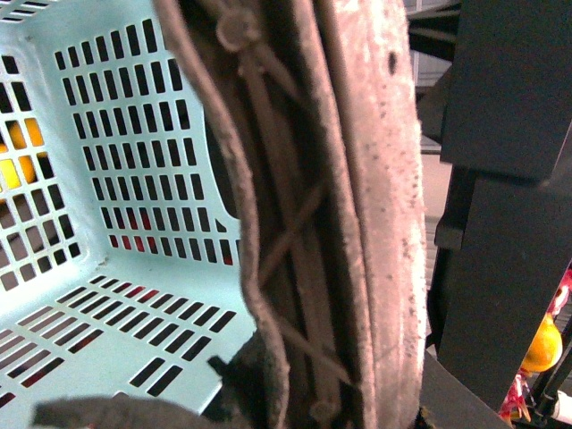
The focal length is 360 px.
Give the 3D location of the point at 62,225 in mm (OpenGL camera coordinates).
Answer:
(-196, -5, -310)

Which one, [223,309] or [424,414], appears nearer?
[424,414]

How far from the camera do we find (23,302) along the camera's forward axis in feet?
0.93

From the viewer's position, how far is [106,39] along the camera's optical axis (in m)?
0.26

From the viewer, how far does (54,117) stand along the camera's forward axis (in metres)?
0.29

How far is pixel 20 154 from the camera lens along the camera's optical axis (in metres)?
0.27

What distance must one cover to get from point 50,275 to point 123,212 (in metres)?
0.08

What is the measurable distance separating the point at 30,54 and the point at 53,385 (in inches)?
9.55

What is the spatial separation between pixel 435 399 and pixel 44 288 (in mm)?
325

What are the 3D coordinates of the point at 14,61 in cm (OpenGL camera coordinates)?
(-20.2, 11.8, -26.4)

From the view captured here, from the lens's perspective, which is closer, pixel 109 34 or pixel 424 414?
pixel 424 414

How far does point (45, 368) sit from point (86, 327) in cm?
4.0

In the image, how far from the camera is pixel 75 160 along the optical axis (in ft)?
1.02

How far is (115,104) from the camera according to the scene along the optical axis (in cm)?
28.0

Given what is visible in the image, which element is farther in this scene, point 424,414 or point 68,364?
point 68,364

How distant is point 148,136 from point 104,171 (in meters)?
0.06

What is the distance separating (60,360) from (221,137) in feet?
0.79

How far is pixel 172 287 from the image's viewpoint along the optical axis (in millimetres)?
297

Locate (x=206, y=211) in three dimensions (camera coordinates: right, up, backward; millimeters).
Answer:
(-64, 7, -290)

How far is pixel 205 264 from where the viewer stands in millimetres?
306

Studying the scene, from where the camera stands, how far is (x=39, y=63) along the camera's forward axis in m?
0.28
